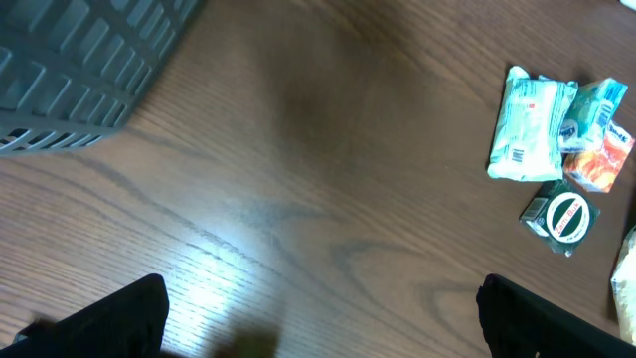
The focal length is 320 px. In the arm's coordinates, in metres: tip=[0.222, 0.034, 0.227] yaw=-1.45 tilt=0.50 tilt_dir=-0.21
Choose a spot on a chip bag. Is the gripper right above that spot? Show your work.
Chip bag: pixel (527, 160)
Going straight down, the gripper lands at: (278, 215)
Offset right in the image ≈ 0.261 m
Offset up in the image ≈ 0.060 m
Image right, in the arm's axes = (cos(yaw), sin(yaw)) = (cos(-1.45), sin(-1.45)) = (0.121, -0.993)
Image up, in the arm's axes = (-sin(yaw), cos(yaw)) = (0.993, 0.121)
Move = offset right · image right + offset up · image up = 0.261 · (0.121, -0.993) + 0.060 · (0.993, 0.121) = (0.091, -0.252) m
Target = tip + move = (0.222, 0.034) + (0.091, -0.252) = (0.313, -0.218) m
Length of the move = √(0.091² + (-0.252)²) = 0.268 m
Lined up (within 0.02 m)? 0.268 ≥ 0.02, so no
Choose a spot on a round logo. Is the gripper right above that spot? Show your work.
Round logo: pixel (568, 210)
Going straight down, the gripper lands at: (278, 215)
Offset right in the image ≈ 0.319 m
Offset up in the image ≈ 0.007 m
Image right, in the arm's axes = (cos(yaw), sin(yaw)) = (cos(-1.45), sin(-1.45)) = (0.121, -0.993)
Image up, in the arm's axes = (-sin(yaw), cos(yaw)) = (0.993, 0.121)
Move = offset right · image right + offset up · image up = 0.319 · (0.121, -0.993) + 0.007 · (0.993, 0.121) = (0.046, -0.316) m
Target = tip + move = (0.222, 0.034) + (0.046, -0.316) = (0.268, -0.282) m
Length of the move = √(0.046² + (-0.316)²) = 0.319 m
Lined up (within 0.02 m)? 0.319 ≥ 0.02, so no
